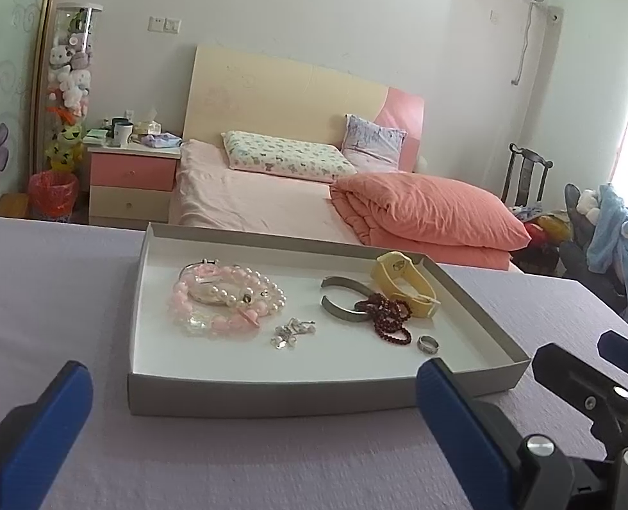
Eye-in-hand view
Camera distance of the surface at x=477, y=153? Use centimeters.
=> roughly 284.2 cm
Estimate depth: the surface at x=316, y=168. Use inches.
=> roughly 74.3 in
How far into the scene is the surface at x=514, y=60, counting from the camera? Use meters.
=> roughly 2.584 m
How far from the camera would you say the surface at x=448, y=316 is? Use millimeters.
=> roughly 416 mm
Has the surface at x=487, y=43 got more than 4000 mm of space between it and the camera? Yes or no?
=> no
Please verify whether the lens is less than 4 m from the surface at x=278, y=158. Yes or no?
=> yes
